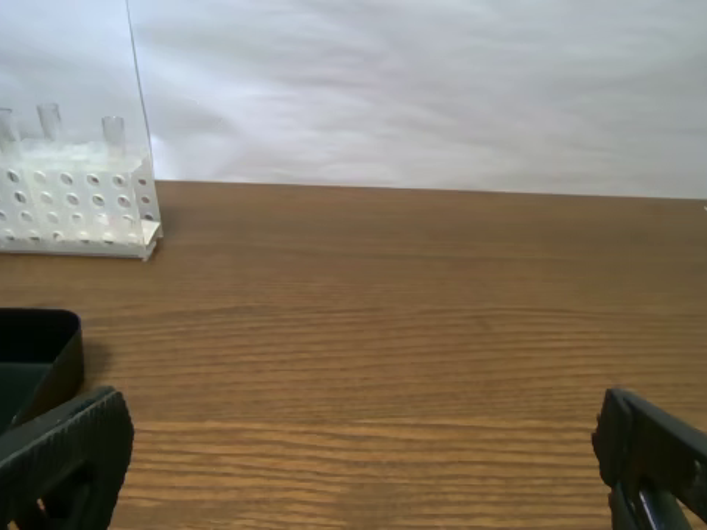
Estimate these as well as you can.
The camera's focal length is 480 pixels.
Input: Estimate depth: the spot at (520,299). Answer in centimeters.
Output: That's 43.8 centimeters.
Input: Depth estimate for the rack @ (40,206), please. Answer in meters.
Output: It's 0.431 meters away.
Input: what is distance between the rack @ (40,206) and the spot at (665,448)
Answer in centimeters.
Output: I get 49.2 centimeters.
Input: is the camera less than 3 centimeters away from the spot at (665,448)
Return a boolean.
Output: False
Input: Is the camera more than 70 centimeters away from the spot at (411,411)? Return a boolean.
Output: False
